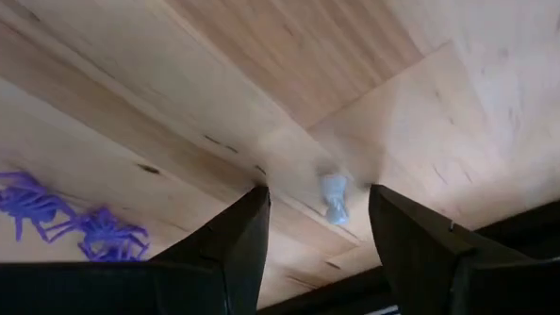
(1) Should the end effector go left or right so it's aligned with the small purple spider near 109,235? Answer in JSON.
Solution: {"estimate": "left"}
(2) Depth estimate for the small purple spider near 109,235, please. Give it in centimetres. Answer in JSON.
Solution: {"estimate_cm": 12.0}
